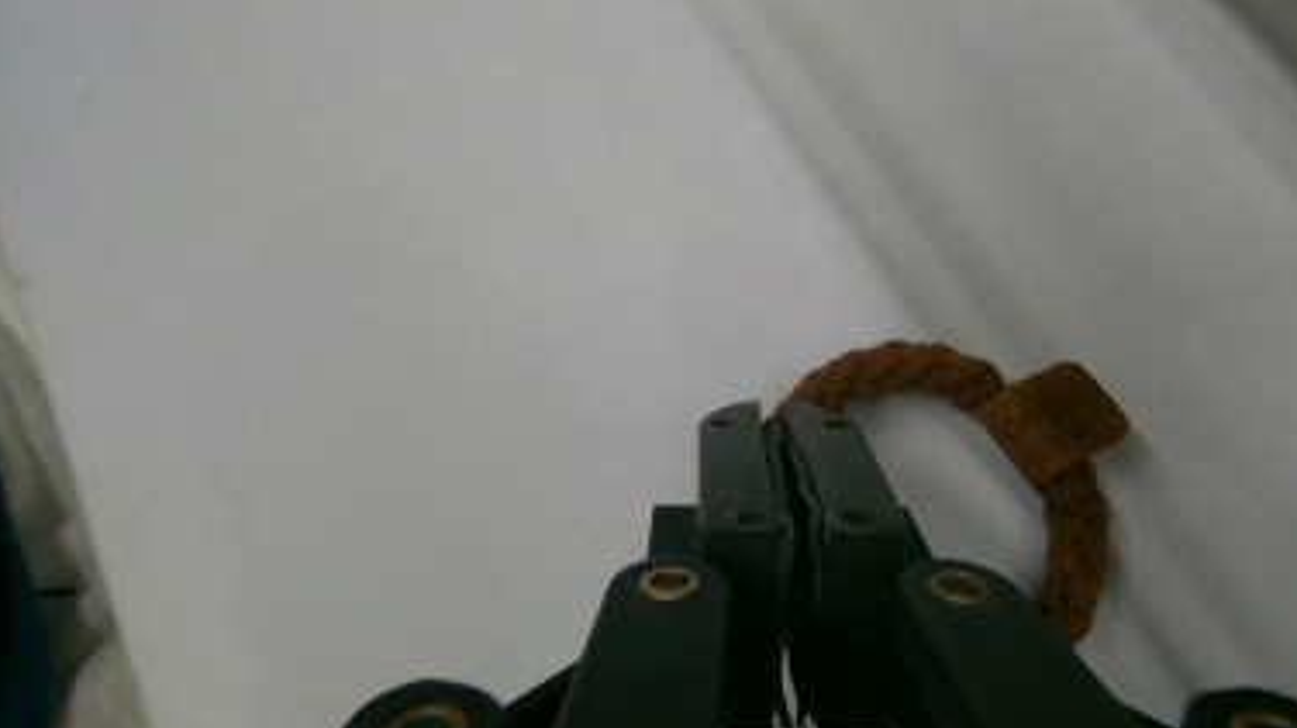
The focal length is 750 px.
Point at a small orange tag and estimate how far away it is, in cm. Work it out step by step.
Pixel: (1053, 419)
Opposite edges: (1002, 447), (1105, 391)
Apparent size = sqrt((1105 - 1002)^2 + (447 - 391)^2) = 117 px
Physical size: about 1.7 cm
Depth = focal length * physical size / apparent size = 750 * 1.7 / 117 = 10.9 cm
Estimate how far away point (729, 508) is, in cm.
8.0
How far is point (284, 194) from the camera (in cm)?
15.4
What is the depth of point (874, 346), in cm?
12.1
